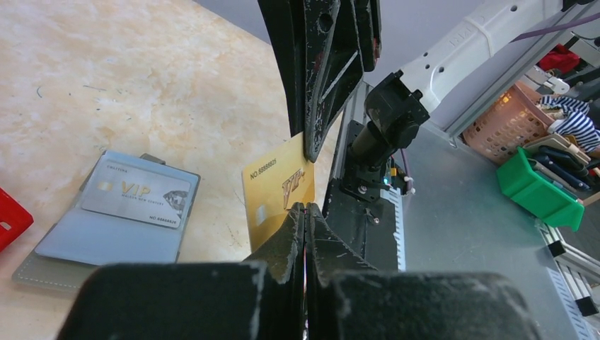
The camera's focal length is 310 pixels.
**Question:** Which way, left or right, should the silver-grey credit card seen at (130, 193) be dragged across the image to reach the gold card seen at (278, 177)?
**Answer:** right

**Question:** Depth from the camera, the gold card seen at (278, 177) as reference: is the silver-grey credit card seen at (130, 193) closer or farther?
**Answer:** farther

